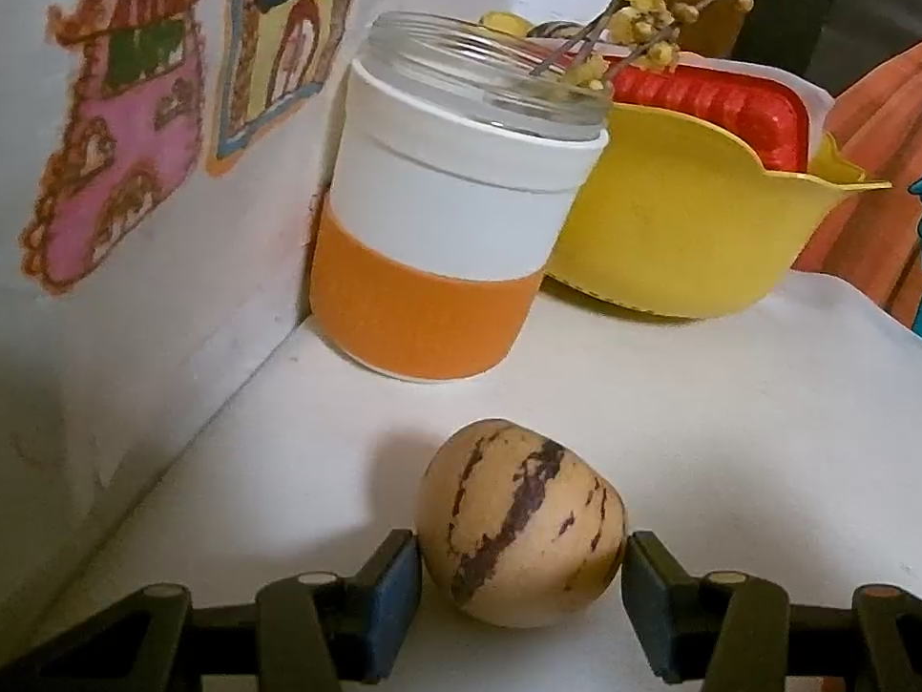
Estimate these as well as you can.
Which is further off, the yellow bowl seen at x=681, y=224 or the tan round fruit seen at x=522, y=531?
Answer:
the yellow bowl
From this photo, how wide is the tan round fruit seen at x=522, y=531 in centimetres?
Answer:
4.7 cm
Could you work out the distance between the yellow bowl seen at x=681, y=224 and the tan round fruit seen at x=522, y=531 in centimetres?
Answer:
16.8 cm
